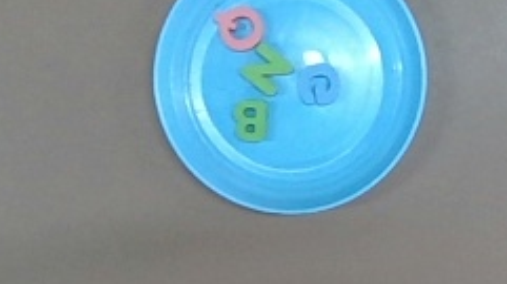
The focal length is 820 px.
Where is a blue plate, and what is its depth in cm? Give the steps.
Pixel: (348, 154)
Edges: (154, 77), (428, 77)
Apparent span = 428 - 154 = 274 px
True span ≈ 20.0 cm
Depth = focal length · true span / apparent span = 820 · 20.0 / 274 = 59.9 cm
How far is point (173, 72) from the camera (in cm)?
60.3
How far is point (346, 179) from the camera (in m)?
0.599
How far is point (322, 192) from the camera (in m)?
0.598
